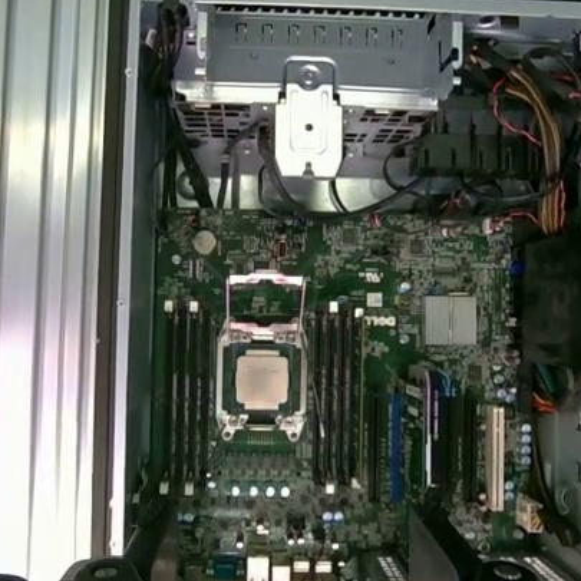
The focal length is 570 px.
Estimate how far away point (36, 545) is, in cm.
49.2
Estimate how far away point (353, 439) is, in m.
0.477
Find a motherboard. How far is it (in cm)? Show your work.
Position in the image: (336, 363)
Endpoints: (154, 399), (517, 407)
Apparent size = sqrt((517 - 154)^2 + (407 - 399)^2) = 363 px
Real size: about 30.7 cm
Distance = focal length * real size / apparent size = 570 * 30.7 / 363 = 48.2 cm
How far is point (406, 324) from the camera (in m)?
0.487
